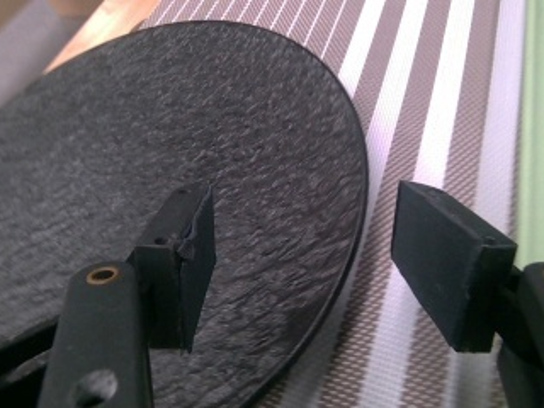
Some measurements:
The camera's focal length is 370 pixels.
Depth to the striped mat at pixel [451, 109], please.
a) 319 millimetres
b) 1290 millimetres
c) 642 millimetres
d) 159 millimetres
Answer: d
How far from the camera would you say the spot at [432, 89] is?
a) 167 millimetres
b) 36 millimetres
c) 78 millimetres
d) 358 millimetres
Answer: a
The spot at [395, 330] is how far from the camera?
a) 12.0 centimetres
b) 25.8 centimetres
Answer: a
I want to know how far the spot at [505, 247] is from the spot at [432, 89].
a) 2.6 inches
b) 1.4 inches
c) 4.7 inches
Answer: c
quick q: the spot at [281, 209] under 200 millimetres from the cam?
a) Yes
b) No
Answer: a
